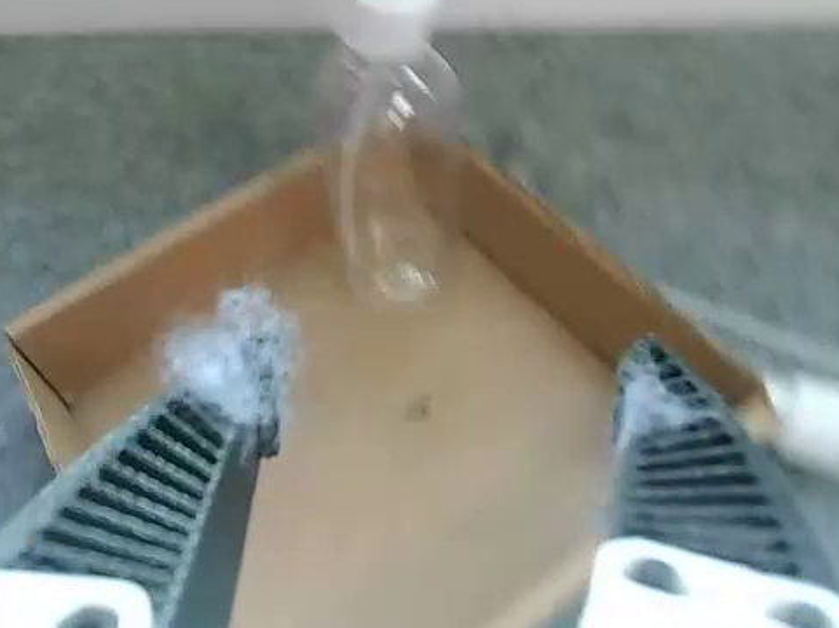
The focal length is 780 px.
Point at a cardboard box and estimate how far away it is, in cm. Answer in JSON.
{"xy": [428, 505], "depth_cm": 22.9}
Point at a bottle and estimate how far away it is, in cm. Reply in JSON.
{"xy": [386, 91], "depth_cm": 21.5}
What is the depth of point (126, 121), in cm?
36.1
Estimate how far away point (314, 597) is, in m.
0.22
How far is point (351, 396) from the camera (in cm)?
25.4
